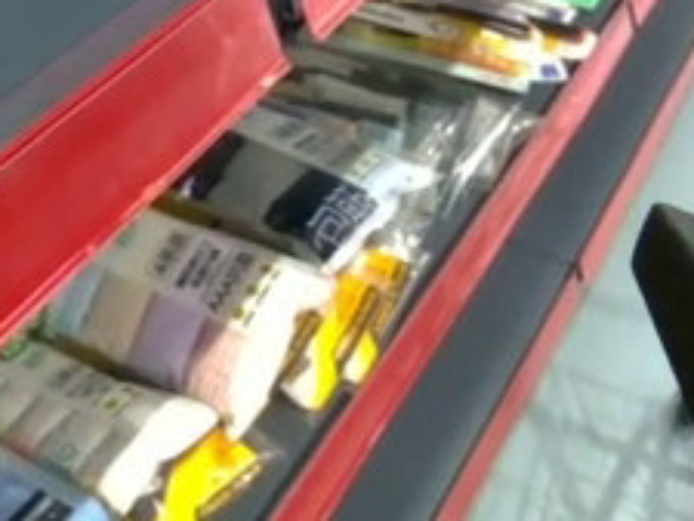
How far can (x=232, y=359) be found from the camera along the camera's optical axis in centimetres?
68.8

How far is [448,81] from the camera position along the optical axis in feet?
3.272

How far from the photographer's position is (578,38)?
1118 mm

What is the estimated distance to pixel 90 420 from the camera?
25.85 inches

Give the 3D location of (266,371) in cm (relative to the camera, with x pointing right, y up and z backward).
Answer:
(-5.7, -7.7, -70.4)

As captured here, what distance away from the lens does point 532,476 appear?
132.2cm

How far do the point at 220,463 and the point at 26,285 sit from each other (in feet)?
1.453

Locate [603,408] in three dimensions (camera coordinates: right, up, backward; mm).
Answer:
(331, -198, -1421)

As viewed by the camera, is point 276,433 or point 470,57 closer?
point 276,433

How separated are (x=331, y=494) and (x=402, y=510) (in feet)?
1.318

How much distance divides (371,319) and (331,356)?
4.5cm

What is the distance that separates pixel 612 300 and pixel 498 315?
12.22 inches

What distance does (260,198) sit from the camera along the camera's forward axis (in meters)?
0.753

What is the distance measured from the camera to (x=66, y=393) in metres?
0.679

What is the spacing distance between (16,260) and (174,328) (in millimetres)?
459

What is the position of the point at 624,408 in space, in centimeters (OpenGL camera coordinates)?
(36.0, -19.8, -142.8)

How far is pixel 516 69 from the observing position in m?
1.045

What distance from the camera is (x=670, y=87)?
1710mm

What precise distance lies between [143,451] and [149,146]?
392 millimetres
